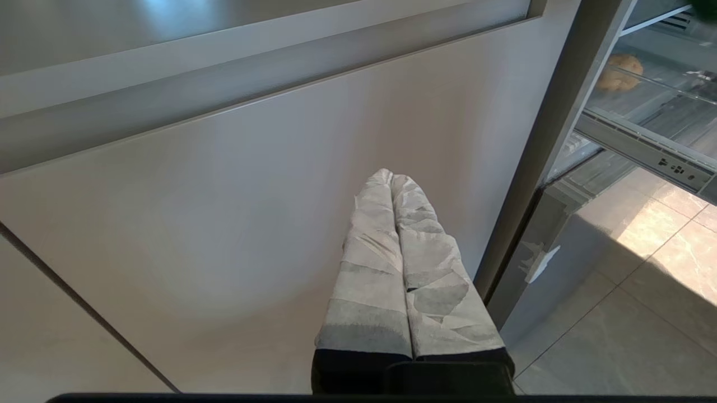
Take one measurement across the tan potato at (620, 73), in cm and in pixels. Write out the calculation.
Actual size ~ 6.7 cm
Edges: (614, 90), (629, 54)
Size in pixels = sqrt((629 - 614)**2 + (90 - 54)**2) = 39 px
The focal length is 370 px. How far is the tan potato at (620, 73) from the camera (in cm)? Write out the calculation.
Depth = focal length * actual size / size in pixels = 370 * 6.7 / 39 = 63.6 cm
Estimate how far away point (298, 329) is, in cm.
44.9
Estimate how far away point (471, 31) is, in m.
0.335
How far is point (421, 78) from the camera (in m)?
0.320
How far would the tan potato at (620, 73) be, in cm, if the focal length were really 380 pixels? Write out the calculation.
Depth = focal length * actual size / size in pixels = 380 * 6.7 / 39 = 65.3 cm
